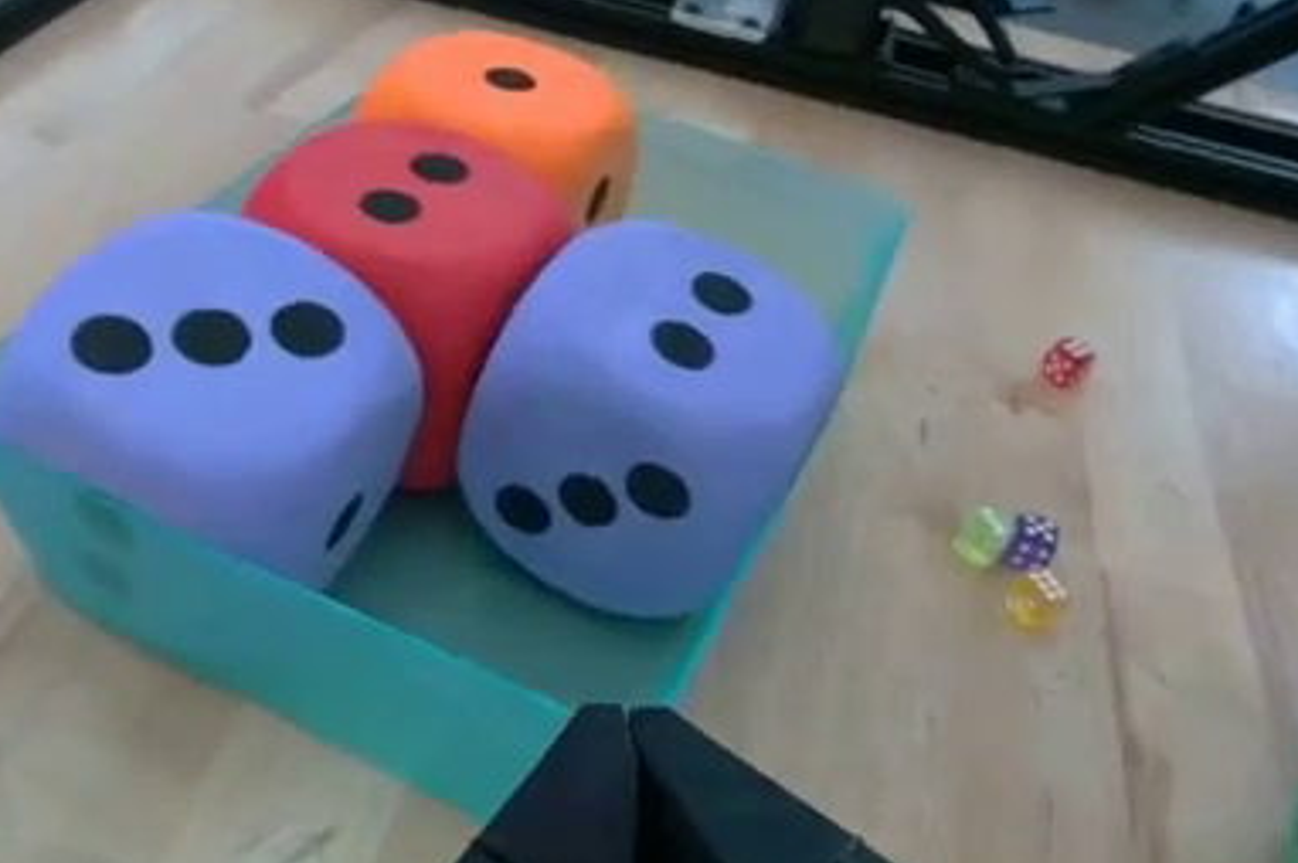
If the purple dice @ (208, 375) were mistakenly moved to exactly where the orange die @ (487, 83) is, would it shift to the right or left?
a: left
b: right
b
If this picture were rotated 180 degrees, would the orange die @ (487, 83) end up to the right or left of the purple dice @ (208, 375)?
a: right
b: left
b
